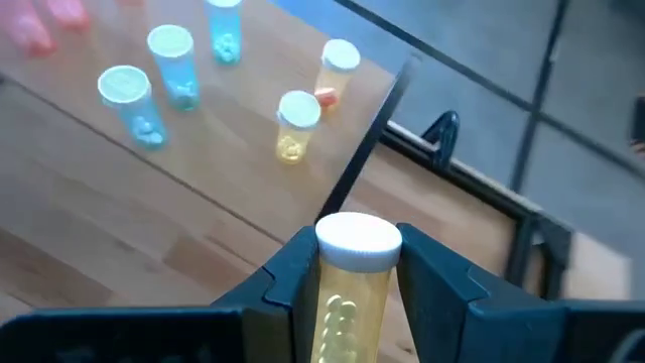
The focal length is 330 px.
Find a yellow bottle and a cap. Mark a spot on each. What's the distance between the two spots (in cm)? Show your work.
Yellow bottle: pixel (359, 238), depth ≈ 9.5 cm
Cap: pixel (298, 107), depth ≈ 29.0 cm
Difference in the image plane ≈ 9.0 cm
Depth difference = 29.0 - 9.5 = 19.5 cm
Distance = sqrt(difference in the image plane^2 + depth difference^2) = sqrt(9.0^2 + 19.5^2) = 21.5 cm
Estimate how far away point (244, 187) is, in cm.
39.6
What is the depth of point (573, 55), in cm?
212.8
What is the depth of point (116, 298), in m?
0.32
